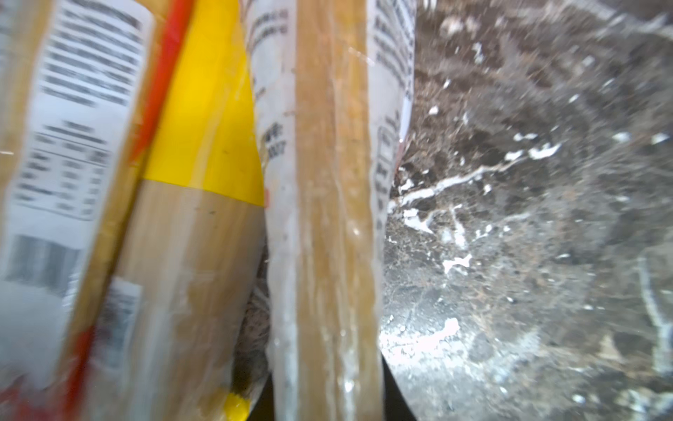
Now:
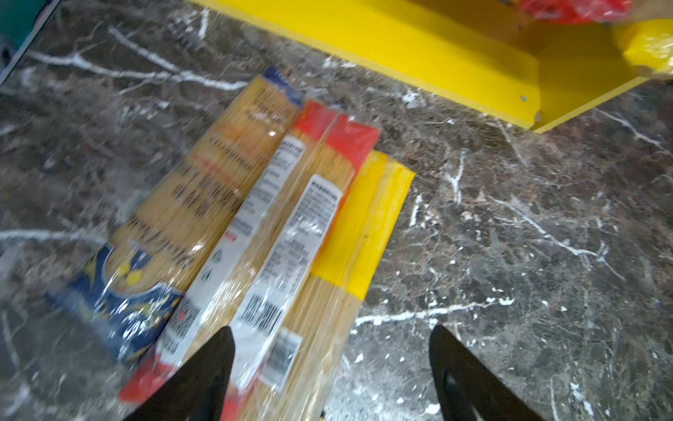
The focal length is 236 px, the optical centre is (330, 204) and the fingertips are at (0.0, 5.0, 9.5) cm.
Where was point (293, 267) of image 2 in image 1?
[79, 171]
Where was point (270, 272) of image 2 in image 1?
[35, 188]
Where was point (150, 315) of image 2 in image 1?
out of view
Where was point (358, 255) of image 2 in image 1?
[220, 128]
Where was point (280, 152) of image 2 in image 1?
out of view
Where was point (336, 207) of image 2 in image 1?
[149, 43]
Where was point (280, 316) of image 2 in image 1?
[78, 259]
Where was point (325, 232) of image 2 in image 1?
[134, 94]
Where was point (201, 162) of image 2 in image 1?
out of view
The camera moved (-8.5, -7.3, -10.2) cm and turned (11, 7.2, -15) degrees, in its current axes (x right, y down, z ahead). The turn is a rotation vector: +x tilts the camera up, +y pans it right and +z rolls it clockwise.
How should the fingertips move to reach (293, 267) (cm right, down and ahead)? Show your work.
Same point in image 1: (79, 171)
Lens distortion: small
Without the rotation = (79, 171) rotated by (-11, -7.2, 15) degrees = (32, 139)
Shift in x = 32 − 293 = -261 px
Pixels from centre = 32 − 330 = -298 px
Depth = (focal length × move right − pixels from centre × move ahead) / shift = (236 × (-8.5) − (-298) × (-10.2)) / (-261) = (-2006 − 3039.6) / (-261) = -5045.6 / (-261) = 19.3 cm
Right of the camera ≈ -3.0 cm
Down from the camera ≈ 4.8 cm
From the fingertips = (right, down, depth) − fingertips = (-3.0, 4.8, 19.3) − (0.0, 5.0, 9.5) = (-3.0, -0.2, 9.8) cm
Between the fingers? no
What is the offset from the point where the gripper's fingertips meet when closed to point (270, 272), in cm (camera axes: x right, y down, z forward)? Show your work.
Same point in image 1: (35, 188)
Lens distortion: small
Without the rotation = (35, 188) rotated by (-11, -7.2, 15) degrees = (-33, 142)
Shift in x = -33 − 270 = -303 px
Pixels from centre = -33 − 330 = -363 px
Depth = (focal length × move right − pixels from centre × move ahead) / shift = (236 × (-8.5) − (-363) × (-10.2)) / (-303) = (-2006 − 3702.6) / (-303) = -5708.6 / (-303) = 18.8 cm
Right of the camera ≈ -4.8 cm
Down from the camera ≈ 5.1 cm
From the fingertips = (right, down, depth) − fingertips = (-4.8, 5.1, 18.8) − (0.0, 5.0, 9.5) = (-4.8, 0.1, 9.3) cm
Between the fingers? no
